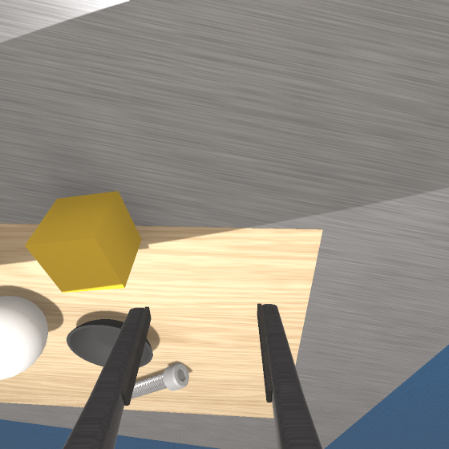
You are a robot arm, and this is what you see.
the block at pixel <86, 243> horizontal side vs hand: left
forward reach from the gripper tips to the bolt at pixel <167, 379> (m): 0.147
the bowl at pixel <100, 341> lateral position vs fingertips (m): 0.116 to the left
